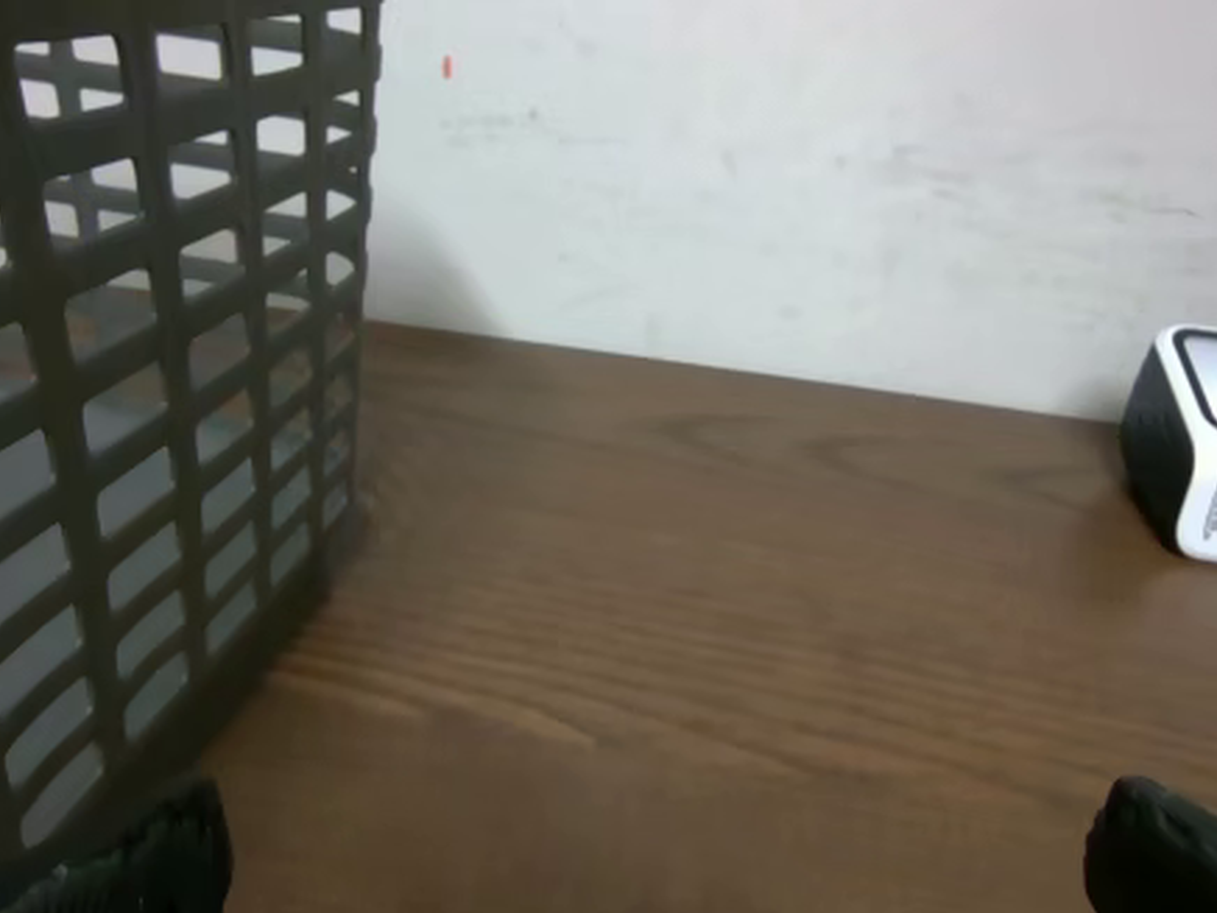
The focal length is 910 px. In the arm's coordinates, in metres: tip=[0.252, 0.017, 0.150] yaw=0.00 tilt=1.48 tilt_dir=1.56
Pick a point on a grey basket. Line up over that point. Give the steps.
Grey basket: at (174, 280)
Where the gripper would land: below the image
Offset right in the image ≈ -0.113 m
Offset up in the image ≈ 0.144 m
Image right, in the arm's axes = (cos(yaw), sin(yaw)) = (cos(0.00), sin(0.00)) = (1.000, 0.000)
Image up, in the arm's axes = (-sin(yaw), cos(yaw)) = (0.000, 1.000)
Move = offset right × image right + offset up × image up = -0.113 × (1.000, 0.000) + 0.144 × (0.000, 1.000) = (-0.113, 0.144) m
Target = tip + move = (0.252, 0.017) + (-0.113, 0.144) = (0.139, 0.161) m
Distance to move = √((-0.113)² + 0.144²) = 0.183 m
Lined up before moving (within 0.02 m)? 0.183 ≥ 0.02, so no
